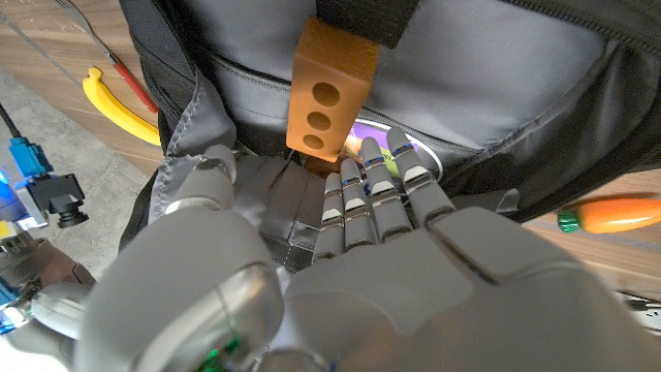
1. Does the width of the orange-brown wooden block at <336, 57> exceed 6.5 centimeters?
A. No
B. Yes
A.
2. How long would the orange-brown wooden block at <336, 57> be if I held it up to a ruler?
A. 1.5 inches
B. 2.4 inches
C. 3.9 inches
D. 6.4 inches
C.
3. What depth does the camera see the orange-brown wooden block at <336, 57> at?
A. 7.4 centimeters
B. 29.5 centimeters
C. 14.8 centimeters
C.
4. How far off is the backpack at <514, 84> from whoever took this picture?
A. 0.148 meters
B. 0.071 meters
A.
